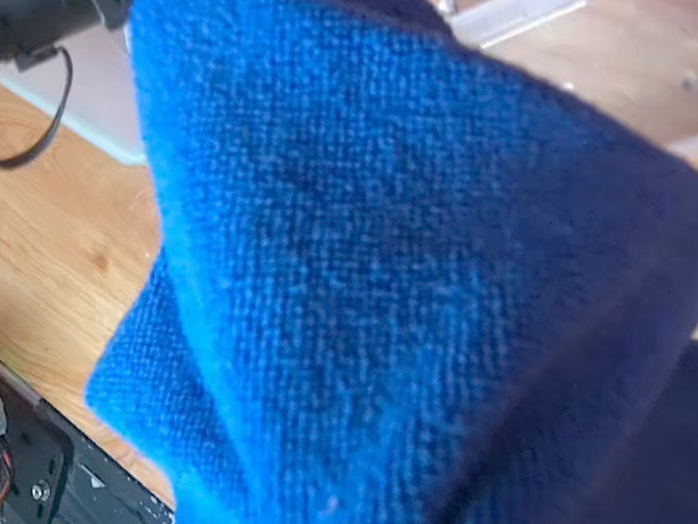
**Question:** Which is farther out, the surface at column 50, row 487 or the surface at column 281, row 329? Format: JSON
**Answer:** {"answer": "surface at column 50, row 487"}

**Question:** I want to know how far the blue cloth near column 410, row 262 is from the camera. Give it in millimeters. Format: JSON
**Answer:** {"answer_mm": 74}

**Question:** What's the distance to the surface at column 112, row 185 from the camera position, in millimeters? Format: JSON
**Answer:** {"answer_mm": 510}

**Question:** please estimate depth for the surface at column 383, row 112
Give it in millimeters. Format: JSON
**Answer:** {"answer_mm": 80}

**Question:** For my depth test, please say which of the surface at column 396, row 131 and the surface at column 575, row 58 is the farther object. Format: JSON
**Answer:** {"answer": "surface at column 575, row 58"}

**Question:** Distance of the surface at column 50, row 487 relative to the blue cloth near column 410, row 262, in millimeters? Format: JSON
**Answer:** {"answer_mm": 546}

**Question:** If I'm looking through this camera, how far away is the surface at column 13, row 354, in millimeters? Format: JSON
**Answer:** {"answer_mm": 576}

